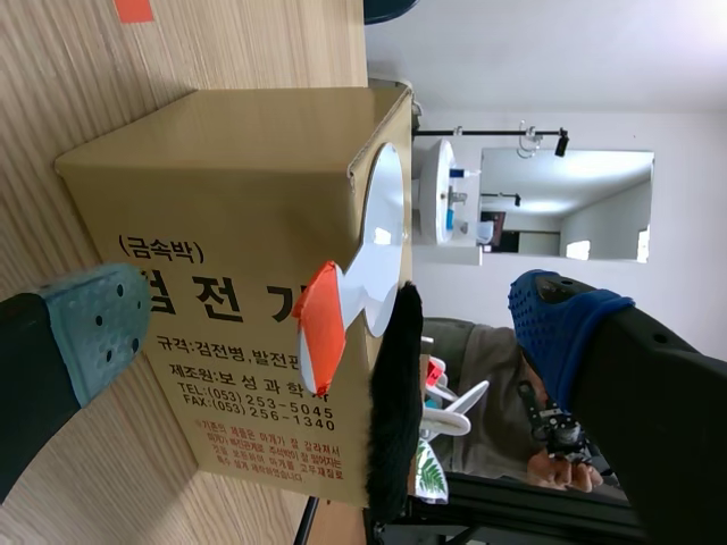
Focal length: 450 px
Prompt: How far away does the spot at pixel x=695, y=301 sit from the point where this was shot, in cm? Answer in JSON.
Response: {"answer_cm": 224.1}

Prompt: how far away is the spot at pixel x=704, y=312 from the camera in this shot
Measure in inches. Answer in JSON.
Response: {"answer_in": 87.9}

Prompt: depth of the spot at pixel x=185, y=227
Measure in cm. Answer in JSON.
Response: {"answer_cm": 14.2}

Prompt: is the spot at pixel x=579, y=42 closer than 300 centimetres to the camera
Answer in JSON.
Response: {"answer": true}

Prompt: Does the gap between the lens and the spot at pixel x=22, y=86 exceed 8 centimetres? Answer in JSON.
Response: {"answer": true}

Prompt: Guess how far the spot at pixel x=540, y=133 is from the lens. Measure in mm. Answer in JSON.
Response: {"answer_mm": 1729}

